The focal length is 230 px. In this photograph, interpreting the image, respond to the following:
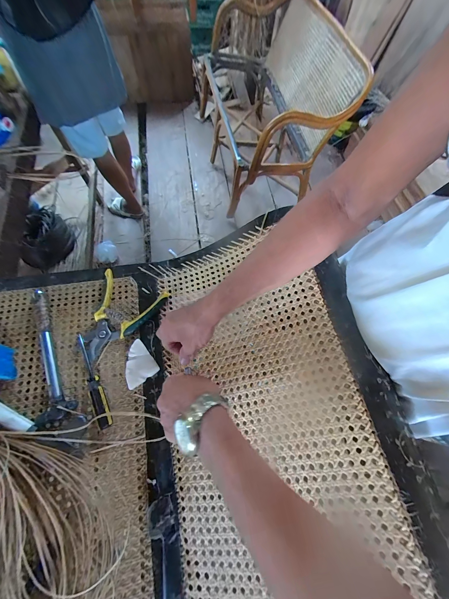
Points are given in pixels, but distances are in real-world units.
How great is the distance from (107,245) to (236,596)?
4.598 feet

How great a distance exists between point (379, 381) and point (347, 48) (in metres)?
1.513

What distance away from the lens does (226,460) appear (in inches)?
8.79

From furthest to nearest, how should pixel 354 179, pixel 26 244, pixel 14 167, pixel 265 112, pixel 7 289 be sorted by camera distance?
pixel 265 112 > pixel 26 244 > pixel 14 167 > pixel 7 289 > pixel 354 179

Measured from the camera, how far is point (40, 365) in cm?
42.1

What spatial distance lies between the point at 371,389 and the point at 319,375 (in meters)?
0.070

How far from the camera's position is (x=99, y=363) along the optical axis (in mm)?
431

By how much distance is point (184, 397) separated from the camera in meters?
0.295

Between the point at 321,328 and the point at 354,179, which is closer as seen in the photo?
the point at 354,179

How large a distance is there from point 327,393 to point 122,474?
13.48 inches

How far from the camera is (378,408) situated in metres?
0.311

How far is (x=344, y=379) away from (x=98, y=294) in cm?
47.2

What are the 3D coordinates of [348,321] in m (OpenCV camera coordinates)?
(0.188, 0.034, 0.353)

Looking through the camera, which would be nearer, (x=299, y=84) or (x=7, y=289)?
(x=7, y=289)

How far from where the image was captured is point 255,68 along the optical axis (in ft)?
5.515

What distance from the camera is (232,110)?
1722 mm

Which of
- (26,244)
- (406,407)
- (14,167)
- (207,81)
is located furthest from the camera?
(207,81)

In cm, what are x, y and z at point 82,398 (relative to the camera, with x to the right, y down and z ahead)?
(-24.8, 17.2, 40.6)

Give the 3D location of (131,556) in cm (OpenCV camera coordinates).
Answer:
(-13.3, 36.9, 33.4)

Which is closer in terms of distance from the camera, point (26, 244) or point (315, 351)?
point (315, 351)

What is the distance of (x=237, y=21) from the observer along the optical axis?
1.462 metres

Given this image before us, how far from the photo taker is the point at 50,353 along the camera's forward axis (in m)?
0.413

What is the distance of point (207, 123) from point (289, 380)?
81.56 inches
